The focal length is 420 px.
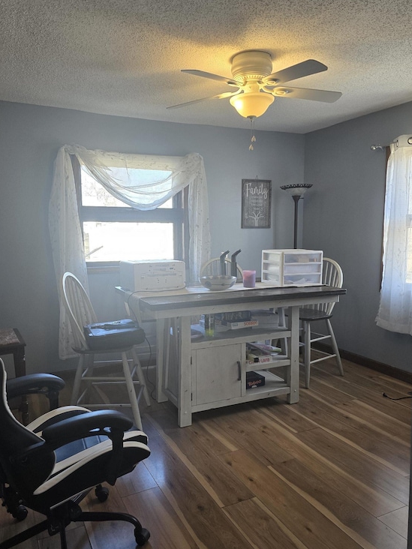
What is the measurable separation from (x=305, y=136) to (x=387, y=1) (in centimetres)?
277

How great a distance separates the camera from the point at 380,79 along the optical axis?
2887 mm

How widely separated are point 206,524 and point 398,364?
8.16ft

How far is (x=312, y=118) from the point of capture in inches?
154

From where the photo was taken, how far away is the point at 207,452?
237cm

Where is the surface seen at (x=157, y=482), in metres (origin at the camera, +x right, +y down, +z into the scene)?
(-0.25, 1.06, 2.09)

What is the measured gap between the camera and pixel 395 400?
3.13 meters

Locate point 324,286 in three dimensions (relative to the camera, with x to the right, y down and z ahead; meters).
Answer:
(0.92, 0.09, 3.24)

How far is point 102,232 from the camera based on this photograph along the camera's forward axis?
383cm

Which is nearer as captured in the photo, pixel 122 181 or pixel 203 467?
pixel 203 467

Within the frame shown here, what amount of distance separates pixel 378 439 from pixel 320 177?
2.78m

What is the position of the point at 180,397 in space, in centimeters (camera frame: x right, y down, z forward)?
(-17, 80, 268)

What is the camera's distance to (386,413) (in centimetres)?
291

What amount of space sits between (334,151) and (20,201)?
3.00 meters

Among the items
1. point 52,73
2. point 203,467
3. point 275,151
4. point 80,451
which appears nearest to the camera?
point 80,451

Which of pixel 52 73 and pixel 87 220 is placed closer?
pixel 52 73

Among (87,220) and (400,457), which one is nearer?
(400,457)

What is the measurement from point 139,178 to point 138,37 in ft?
5.47

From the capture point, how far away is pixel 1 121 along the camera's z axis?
330 centimetres

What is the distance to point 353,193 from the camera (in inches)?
159

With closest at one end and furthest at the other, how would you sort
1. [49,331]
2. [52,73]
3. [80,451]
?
1. [80,451]
2. [52,73]
3. [49,331]

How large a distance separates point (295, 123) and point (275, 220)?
39.3 inches

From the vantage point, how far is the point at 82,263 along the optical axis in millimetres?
3564
